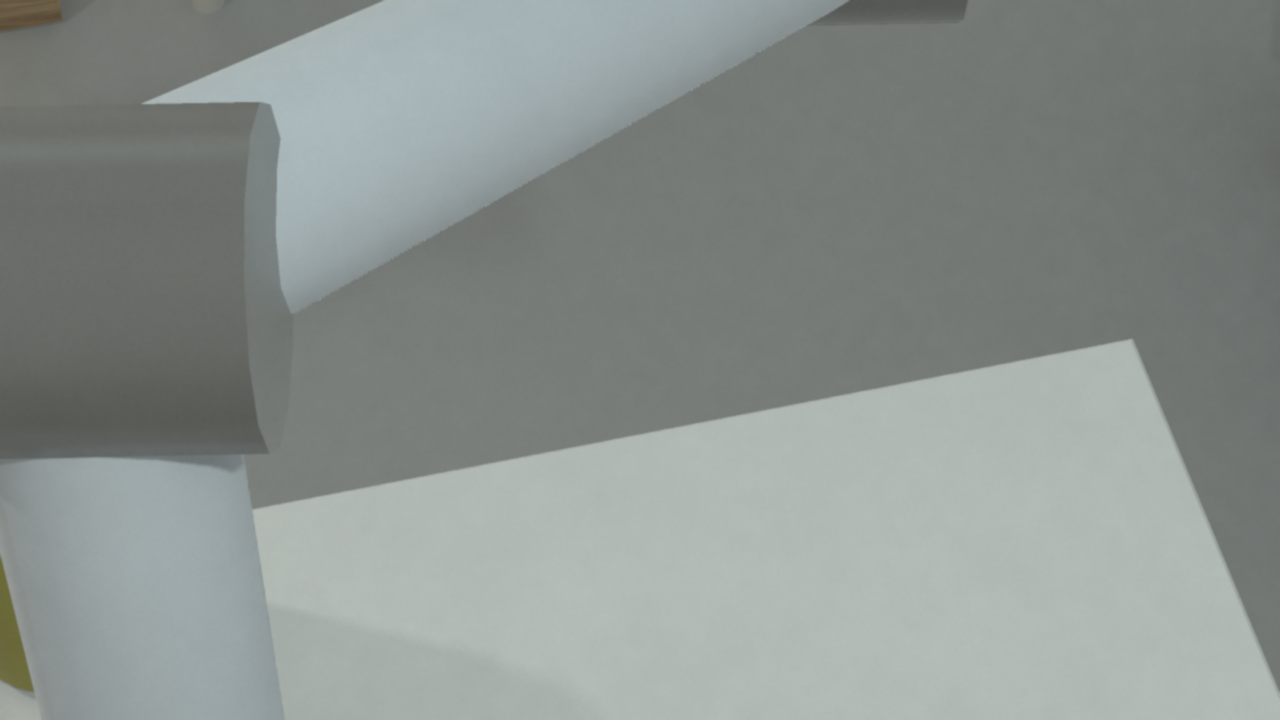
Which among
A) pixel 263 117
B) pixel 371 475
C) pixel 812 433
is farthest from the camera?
pixel 371 475

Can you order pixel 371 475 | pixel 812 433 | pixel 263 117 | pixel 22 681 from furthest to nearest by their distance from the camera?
pixel 371 475 > pixel 812 433 > pixel 22 681 > pixel 263 117

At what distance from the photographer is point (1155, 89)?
2.296 m

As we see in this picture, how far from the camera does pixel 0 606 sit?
1.047 metres

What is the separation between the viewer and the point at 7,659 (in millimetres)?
1084

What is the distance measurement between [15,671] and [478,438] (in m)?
1.011

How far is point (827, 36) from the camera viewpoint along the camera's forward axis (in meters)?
2.336

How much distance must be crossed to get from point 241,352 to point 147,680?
0.325 ft

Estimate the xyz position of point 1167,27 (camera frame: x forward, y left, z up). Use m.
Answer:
(2.338, -0.464, 0.293)

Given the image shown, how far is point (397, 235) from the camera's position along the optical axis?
55.7cm

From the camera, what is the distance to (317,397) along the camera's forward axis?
6.944 feet

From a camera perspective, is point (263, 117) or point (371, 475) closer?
point (263, 117)

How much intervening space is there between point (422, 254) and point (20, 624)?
165.5cm

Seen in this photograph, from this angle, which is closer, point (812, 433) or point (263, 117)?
point (263, 117)

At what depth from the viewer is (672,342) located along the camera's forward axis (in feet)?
7.036

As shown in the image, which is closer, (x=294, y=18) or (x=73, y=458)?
(x=73, y=458)

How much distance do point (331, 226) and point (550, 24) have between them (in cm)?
9.6

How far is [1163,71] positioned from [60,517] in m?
1.904

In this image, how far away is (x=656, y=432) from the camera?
118.3cm

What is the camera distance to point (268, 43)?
2.338 m

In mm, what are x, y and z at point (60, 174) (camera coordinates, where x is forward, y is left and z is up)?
(478, 104, 33)

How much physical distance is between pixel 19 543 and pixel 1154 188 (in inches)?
71.07

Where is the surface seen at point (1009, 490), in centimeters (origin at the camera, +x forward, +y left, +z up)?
(116.3, -16.2, -5.7)
